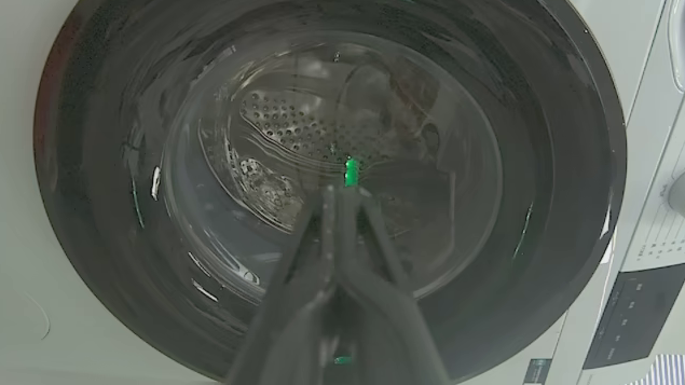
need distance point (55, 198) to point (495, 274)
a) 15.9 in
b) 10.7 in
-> a)
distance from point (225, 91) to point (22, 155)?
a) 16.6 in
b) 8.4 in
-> b)
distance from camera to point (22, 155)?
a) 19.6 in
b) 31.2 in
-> a)
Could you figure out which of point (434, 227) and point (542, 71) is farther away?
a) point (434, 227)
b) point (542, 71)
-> a)
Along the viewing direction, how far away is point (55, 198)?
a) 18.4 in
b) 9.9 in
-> a)
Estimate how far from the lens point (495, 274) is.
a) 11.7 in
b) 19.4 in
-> b)
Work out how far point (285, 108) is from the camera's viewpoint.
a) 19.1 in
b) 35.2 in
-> a)
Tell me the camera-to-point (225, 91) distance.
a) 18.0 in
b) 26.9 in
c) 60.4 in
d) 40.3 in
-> a)
